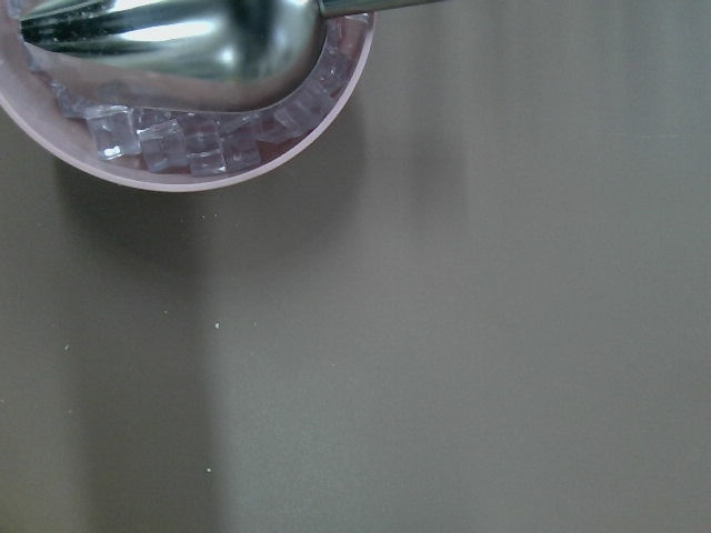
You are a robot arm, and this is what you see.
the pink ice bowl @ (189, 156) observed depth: 29.7 centimeters
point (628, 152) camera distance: 37.7 centimeters
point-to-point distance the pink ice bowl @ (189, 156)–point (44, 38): 8.7 centimeters
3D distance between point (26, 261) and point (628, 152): 42.6 centimeters
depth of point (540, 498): 37.8 centimeters
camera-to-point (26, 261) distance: 33.7 centimeters
